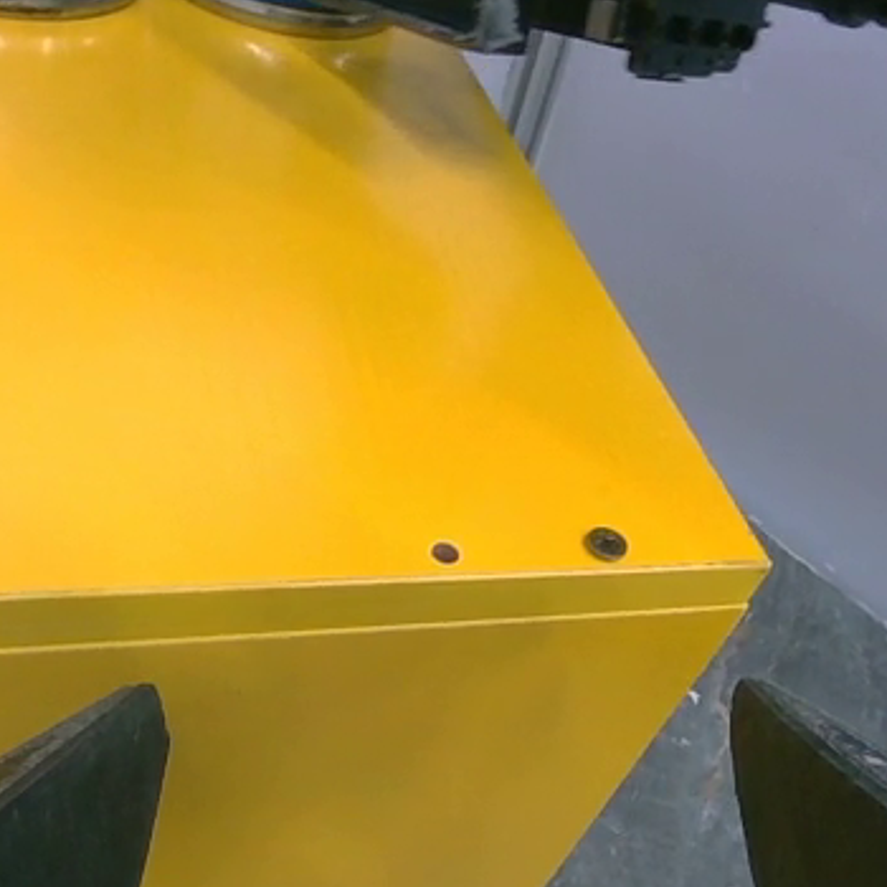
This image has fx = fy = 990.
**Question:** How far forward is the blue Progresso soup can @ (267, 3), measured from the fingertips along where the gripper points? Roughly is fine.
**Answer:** 25 cm forward.

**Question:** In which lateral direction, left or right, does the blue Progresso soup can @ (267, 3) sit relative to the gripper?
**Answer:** Left!

